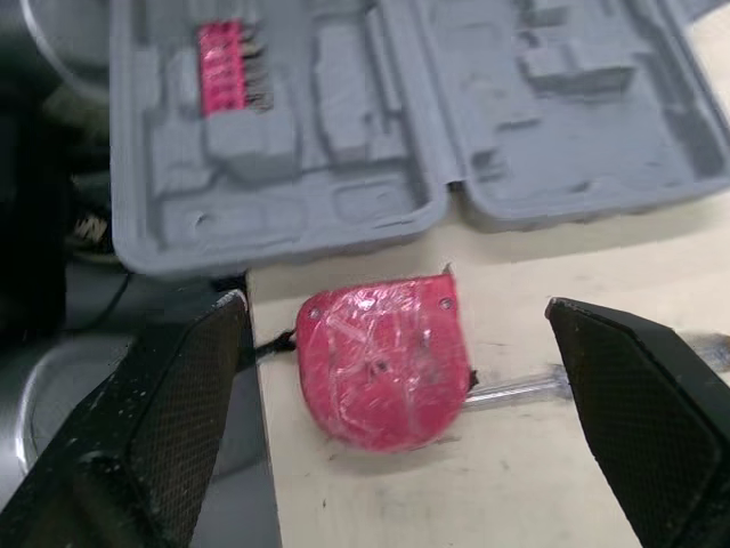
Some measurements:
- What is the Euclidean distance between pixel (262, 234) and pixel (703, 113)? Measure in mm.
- 193 millimetres
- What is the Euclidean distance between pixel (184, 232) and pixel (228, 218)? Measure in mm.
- 18 millimetres
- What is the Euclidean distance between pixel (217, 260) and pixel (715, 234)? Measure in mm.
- 210 millimetres
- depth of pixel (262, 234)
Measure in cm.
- 17.4 centimetres
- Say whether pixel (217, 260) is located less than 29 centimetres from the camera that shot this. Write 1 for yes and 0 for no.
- 1
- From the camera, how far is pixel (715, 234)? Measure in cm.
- 19.3 centimetres
